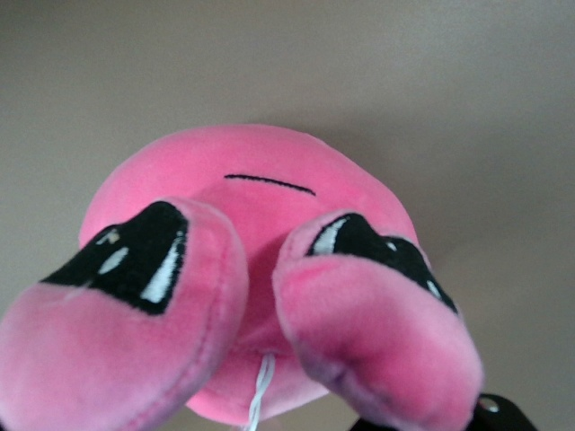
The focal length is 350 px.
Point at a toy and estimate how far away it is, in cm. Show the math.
Pixel: (202, 253)
Opposite edges: (47, 277), (433, 277)
Size in pixels = 433 − 47 = 386 px
Actual size ≈ 11.6 cm
Distance = focal length × actual size ÷ size in pixels = 350 × 11.6 ÷ 386 = 10.5 cm
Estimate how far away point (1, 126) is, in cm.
24.8
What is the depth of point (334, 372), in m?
0.089
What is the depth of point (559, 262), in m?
0.264
